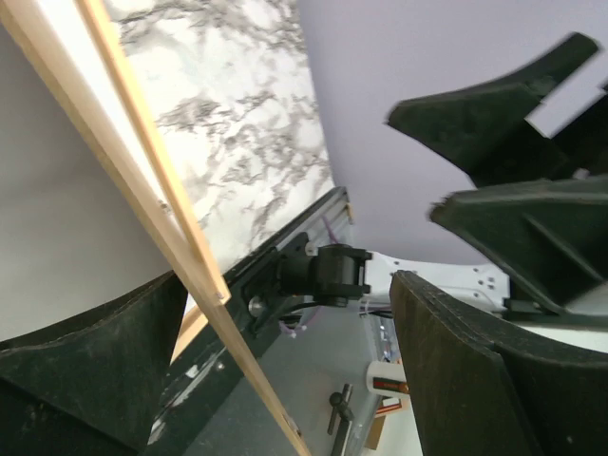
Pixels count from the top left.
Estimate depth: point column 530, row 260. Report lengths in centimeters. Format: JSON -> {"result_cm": 17.4}
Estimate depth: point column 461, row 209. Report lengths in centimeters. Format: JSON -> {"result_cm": 15.4}
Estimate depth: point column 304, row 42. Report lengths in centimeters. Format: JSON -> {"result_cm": 71.2}
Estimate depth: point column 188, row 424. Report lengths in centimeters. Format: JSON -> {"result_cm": 42.7}
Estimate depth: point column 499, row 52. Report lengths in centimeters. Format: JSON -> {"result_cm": 60.5}
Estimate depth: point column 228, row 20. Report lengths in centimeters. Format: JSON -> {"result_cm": 51.4}
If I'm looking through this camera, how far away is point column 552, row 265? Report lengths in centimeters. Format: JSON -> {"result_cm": 17.6}
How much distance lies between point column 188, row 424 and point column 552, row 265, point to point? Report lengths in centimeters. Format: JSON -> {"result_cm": 41.2}
